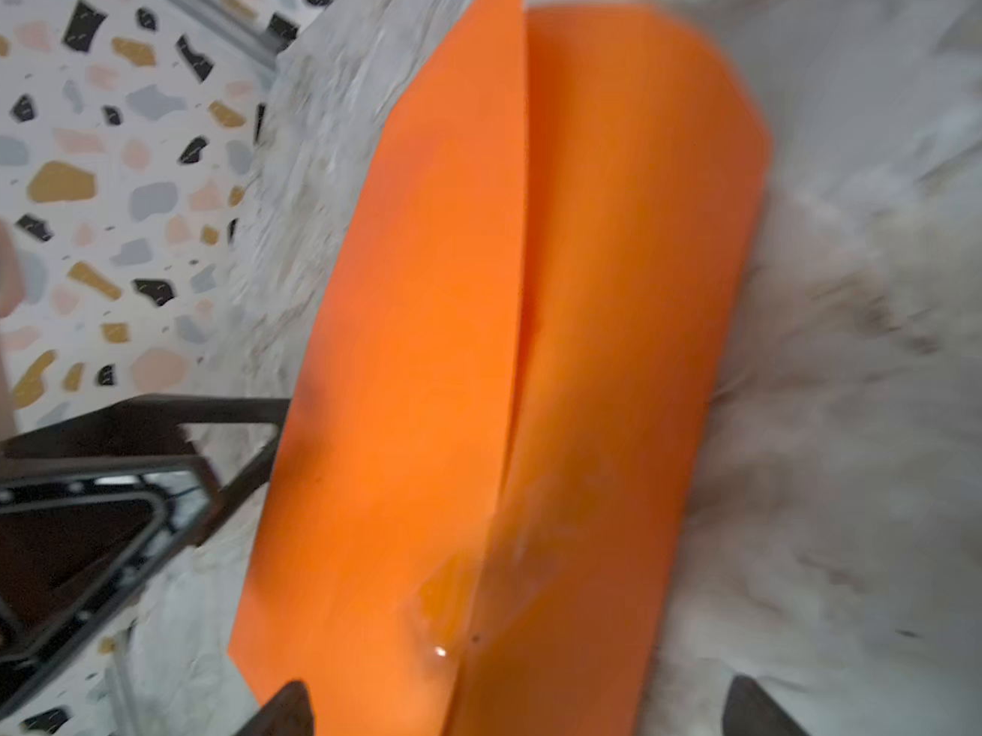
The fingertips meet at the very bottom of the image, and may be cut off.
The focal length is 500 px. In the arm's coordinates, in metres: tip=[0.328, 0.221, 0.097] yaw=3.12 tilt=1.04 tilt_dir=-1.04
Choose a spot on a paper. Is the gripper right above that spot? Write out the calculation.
Paper: at (512, 360)
Spot straight below the gripper: (693, 678)
Offset right in the picture ~ 0.004 m
Offset up in the picture ~ 0.063 m
Picture right, in the arm's axes = (cos(yaw), sin(yaw)) = (cos(3.12), sin(3.12)) = (-1.000, 0.022)
Picture up, in the arm's axes = (-sin(yaw), cos(yaw)) = (-0.022, -1.000)
Move = offset right * picture right + offset up * picture up = 0.004 * (-1.000, 0.022) + 0.063 * (-0.022, -1.000) = (-0.005, -0.063) m
New position = tip + move = (0.328, 0.221) + (-0.005, -0.063) = (0.323, 0.158) m
Length of the move = sqrt((-0.005)**2 + (-0.063)**2) = 0.063 m
Lined up (within 0.02 m)? 0.063 >= 0.02, so no
